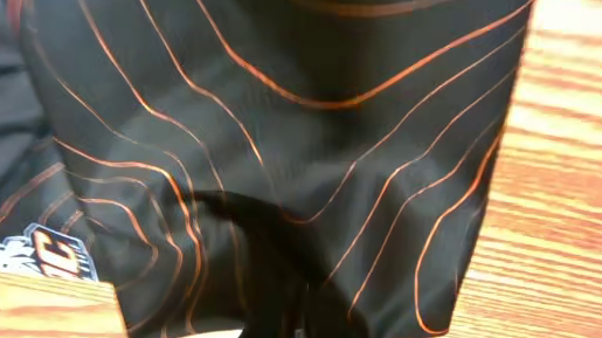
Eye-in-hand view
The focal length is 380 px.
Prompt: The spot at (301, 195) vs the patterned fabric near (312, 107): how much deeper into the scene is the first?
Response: ~0.8 inches

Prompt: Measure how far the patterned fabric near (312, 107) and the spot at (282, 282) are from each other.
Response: ~2.8 inches

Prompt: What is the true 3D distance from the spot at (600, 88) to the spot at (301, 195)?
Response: ~4.1 inches

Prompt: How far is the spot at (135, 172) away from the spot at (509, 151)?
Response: ~5.2 inches

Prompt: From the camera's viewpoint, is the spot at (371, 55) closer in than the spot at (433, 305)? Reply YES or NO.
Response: YES

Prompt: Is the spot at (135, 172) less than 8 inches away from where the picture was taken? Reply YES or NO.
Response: YES

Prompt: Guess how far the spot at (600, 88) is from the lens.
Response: ~4.8 inches

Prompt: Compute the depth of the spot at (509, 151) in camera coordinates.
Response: ~5.3 inches

